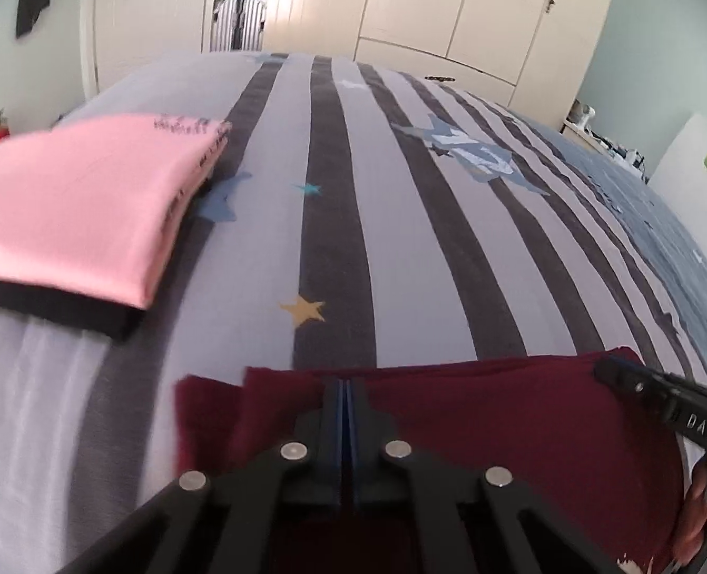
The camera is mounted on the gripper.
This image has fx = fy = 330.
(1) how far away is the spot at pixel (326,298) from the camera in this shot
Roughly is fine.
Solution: around 20 cm
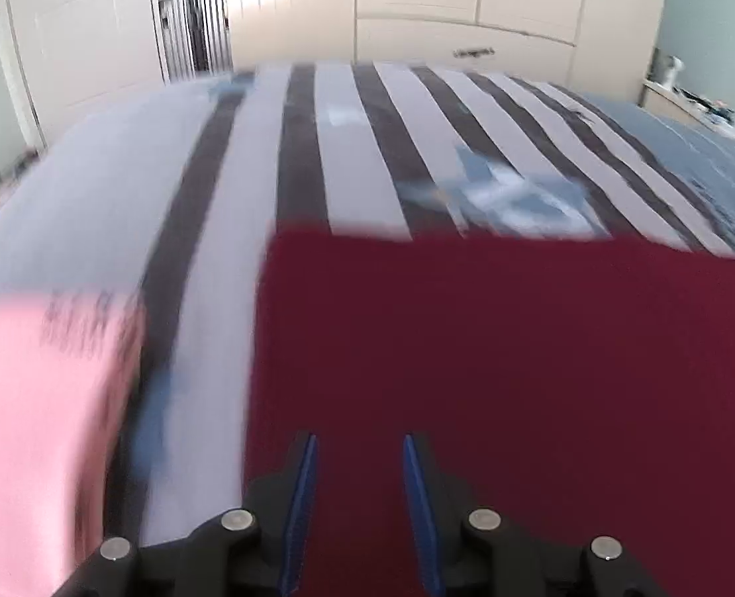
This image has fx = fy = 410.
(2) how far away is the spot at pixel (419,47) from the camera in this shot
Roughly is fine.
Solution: around 118 cm
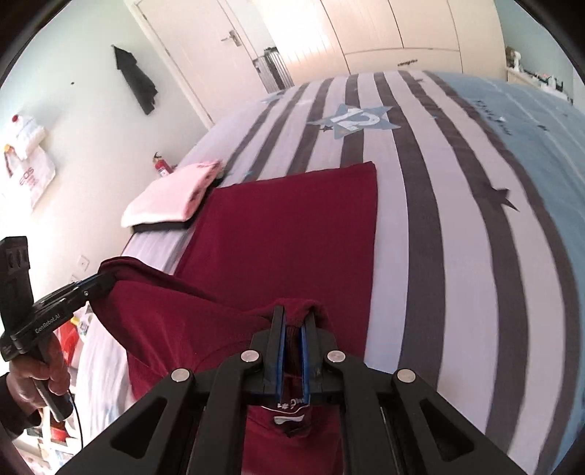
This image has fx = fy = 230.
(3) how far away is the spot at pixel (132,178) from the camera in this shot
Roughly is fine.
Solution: around 151 cm
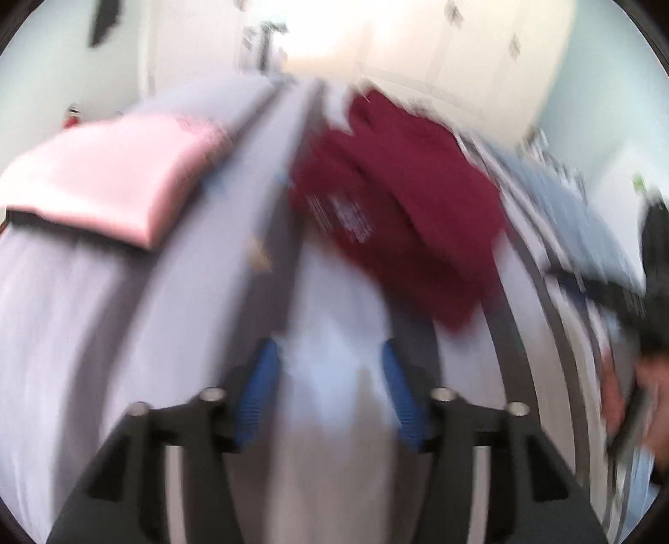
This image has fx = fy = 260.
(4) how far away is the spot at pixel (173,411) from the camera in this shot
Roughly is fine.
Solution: around 6 cm
